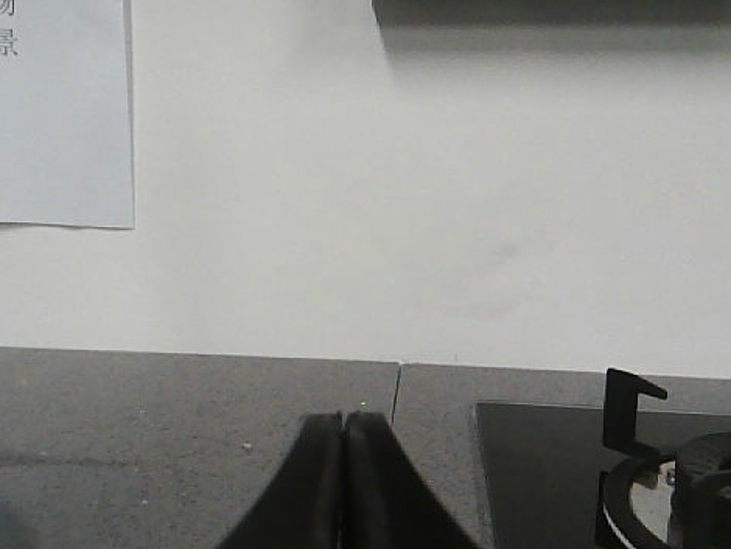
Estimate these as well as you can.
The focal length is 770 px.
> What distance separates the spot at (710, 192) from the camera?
Looking through the camera, the spot at (710, 192) is about 25.0 in away.
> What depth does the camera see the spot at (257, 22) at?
The range from the camera to the spot at (257, 22) is 25.3 in.
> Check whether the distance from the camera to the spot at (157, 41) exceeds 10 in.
Yes
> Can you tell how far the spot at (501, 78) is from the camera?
The camera sees the spot at (501, 78) at a depth of 24.8 in.
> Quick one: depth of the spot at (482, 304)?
The distance between the lens and the spot at (482, 304) is 26.4 in.
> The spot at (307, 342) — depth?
The spot at (307, 342) is at a depth of 27.2 in.
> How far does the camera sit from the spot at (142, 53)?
The depth of the spot at (142, 53) is 25.7 in.
